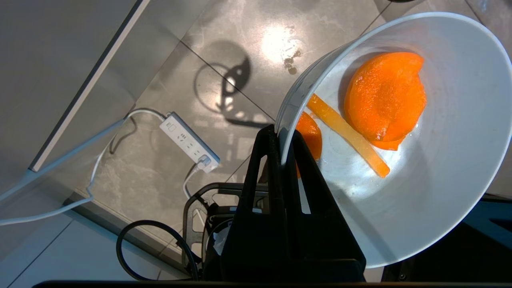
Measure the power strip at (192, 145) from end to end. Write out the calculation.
Physical span ~ 21.0 cm
Edge pixels: (166, 119), (215, 167)
Apparent span = sqrt((215 - 166)**2 + (167 - 119)**2) = 69 px
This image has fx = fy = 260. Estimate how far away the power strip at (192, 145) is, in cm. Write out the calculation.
Depth = focal length * physical span / apparent span = 260 * 21.0 / 69 = 79.1 cm
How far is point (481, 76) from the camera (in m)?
0.11
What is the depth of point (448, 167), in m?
0.14
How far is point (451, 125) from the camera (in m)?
0.14
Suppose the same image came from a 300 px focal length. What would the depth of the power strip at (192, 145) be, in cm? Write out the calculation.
Depth = focal length * physical span / apparent span = 300 * 21.0 / 69 = 91.3 cm
